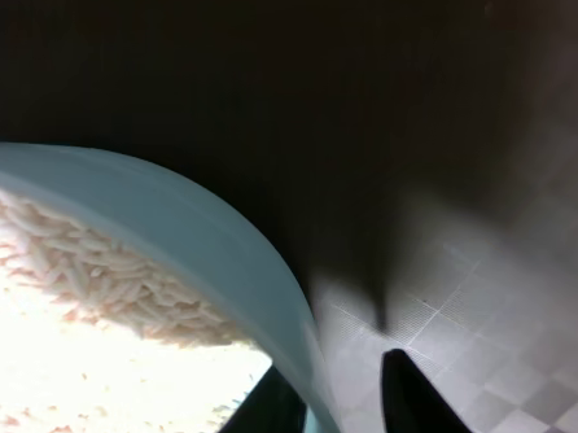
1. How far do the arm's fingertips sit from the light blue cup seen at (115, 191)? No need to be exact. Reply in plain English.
The light blue cup seen at (115, 191) is 2 in away.
